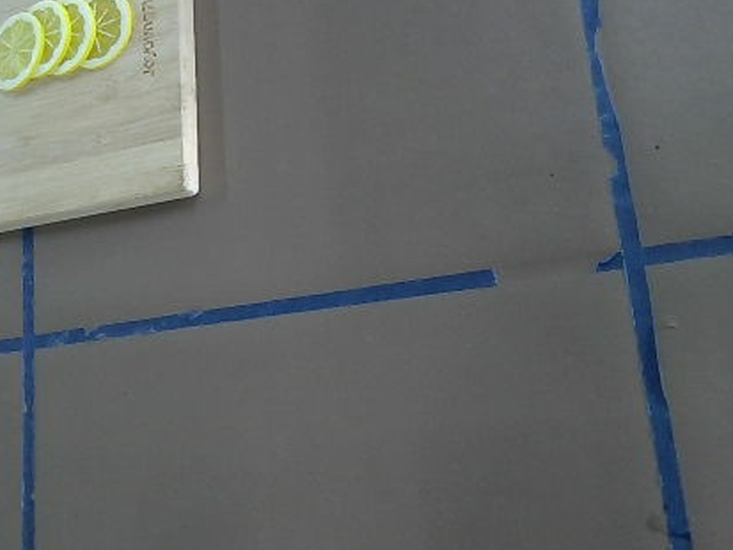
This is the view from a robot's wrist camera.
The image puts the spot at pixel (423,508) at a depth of 45.8 centimeters.
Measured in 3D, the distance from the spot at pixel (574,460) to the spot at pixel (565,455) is 0.5 centimeters.
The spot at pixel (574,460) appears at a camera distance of 43.9 centimeters.
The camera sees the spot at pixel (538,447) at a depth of 44.5 centimeters.
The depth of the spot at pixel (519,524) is 44.2 centimeters.
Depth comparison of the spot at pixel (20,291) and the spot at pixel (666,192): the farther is the spot at pixel (20,291).
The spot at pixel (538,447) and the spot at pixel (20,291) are 36.7 centimeters apart.
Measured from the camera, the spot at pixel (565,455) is 44.0 centimeters away.
